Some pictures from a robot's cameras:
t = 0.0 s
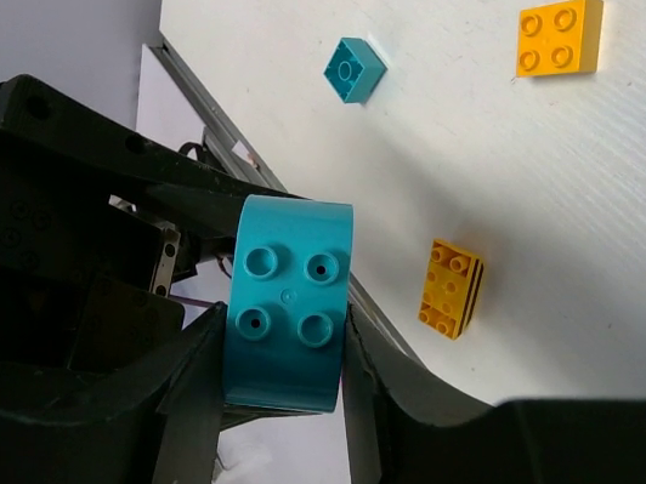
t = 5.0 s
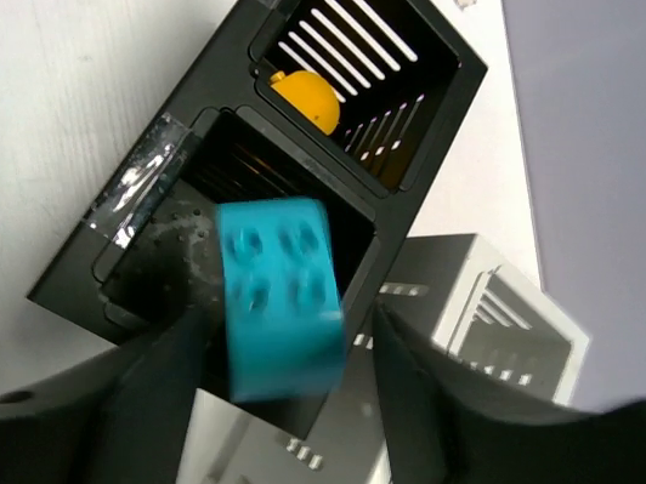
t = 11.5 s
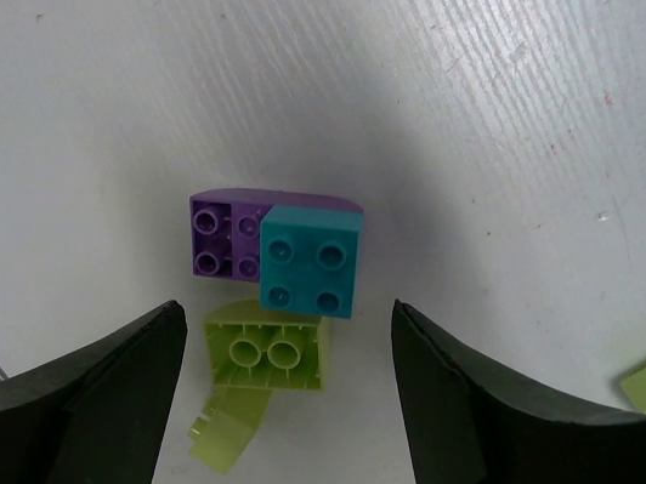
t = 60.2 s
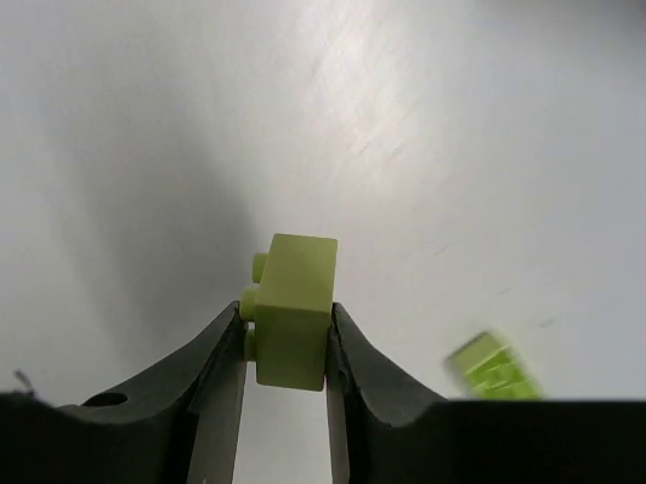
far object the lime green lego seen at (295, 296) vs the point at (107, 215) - The point at (107, 215).
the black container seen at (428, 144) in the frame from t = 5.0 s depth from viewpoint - 208 millimeters.
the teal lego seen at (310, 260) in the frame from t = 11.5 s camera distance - 153 millimeters.
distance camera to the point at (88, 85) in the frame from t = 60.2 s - 241 millimeters.
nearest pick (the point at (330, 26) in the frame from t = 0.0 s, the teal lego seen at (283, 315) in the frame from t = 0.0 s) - The teal lego seen at (283, 315) in the frame from t = 0.0 s.
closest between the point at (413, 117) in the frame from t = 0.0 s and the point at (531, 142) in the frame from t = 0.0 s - The point at (531, 142) in the frame from t = 0.0 s.
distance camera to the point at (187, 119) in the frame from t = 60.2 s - 250 millimeters.
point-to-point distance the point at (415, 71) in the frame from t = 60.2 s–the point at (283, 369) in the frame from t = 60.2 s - 188 millimeters.
